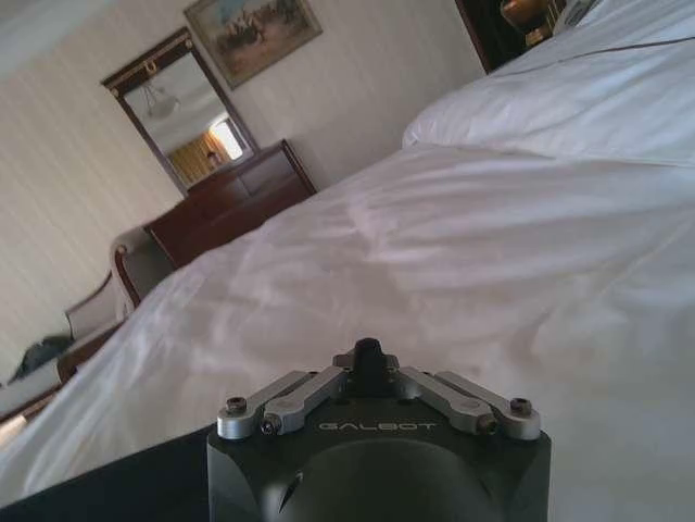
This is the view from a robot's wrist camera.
Along the viewing direction, how far away is the spot at column 607, row 371 in millimetres? Reply in plain English.

The image puts the spot at column 607, row 371 at a depth of 205 millimetres.

How far are the spot at column 669, row 259 and the spot at column 521, row 113 from each other in millimetres? Reply in plain English.

Going straight from the spot at column 669, row 259 to the spot at column 521, row 113 covers 509 millimetres.

how far between the spot at column 596, row 214 and the spot at column 242, row 19
Give it in millimetres. Reply in plain English.

Going straight from the spot at column 596, row 214 to the spot at column 242, row 19 covers 3326 millimetres.

